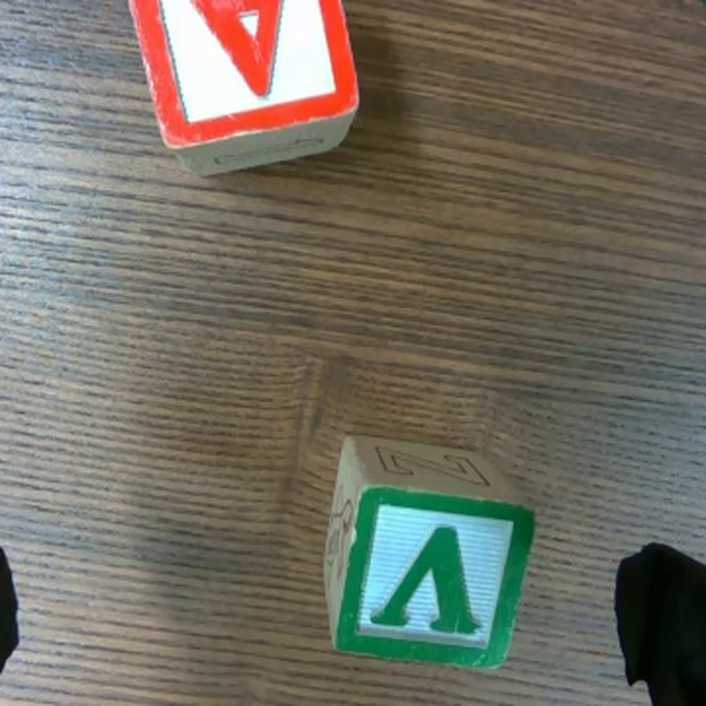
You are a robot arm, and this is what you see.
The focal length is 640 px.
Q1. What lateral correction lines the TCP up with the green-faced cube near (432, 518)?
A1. right by 18 millimetres

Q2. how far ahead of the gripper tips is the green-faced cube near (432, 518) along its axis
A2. 9 millimetres

